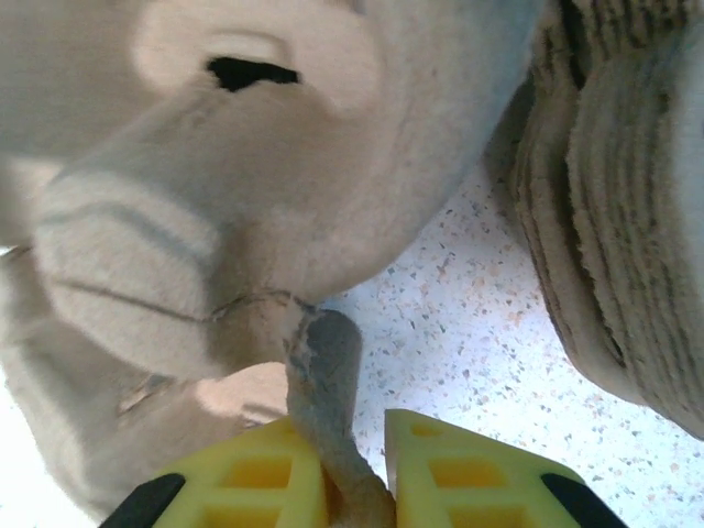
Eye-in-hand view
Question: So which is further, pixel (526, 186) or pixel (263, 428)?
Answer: pixel (526, 186)

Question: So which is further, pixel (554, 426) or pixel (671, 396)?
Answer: pixel (554, 426)

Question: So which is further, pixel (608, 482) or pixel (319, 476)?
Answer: pixel (608, 482)

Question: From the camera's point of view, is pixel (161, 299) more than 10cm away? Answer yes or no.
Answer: no

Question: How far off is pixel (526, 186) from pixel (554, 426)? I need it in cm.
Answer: 11.5cm

